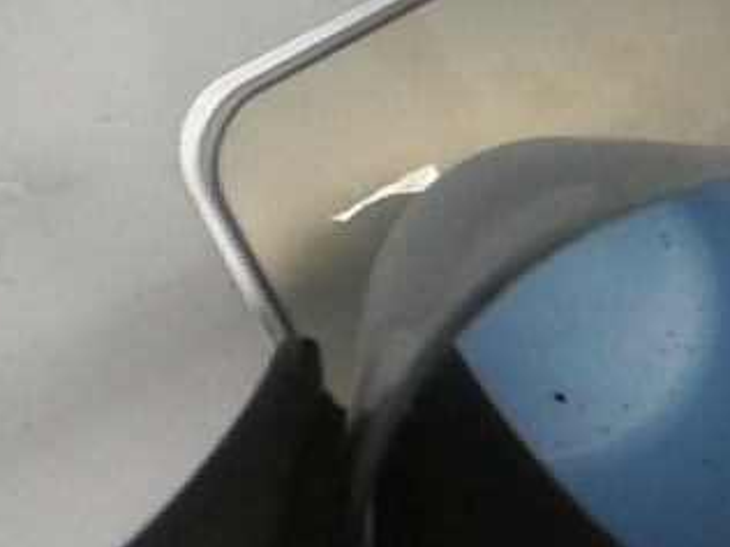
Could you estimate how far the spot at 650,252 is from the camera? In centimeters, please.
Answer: 20.7 centimeters
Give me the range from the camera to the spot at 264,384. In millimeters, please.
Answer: 116 millimeters
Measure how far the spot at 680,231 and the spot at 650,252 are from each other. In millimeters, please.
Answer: 7 millimeters
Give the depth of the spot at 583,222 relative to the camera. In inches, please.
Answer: 8.3 inches
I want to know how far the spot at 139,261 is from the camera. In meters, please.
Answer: 0.294 meters
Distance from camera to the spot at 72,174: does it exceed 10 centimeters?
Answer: yes
